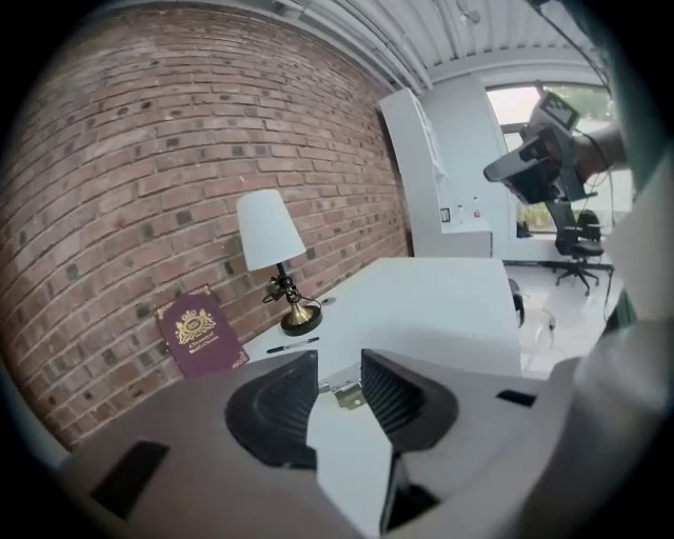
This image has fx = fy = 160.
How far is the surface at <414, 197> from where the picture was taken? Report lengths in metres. 1.070 metres
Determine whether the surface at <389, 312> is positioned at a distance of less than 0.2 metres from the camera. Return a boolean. false
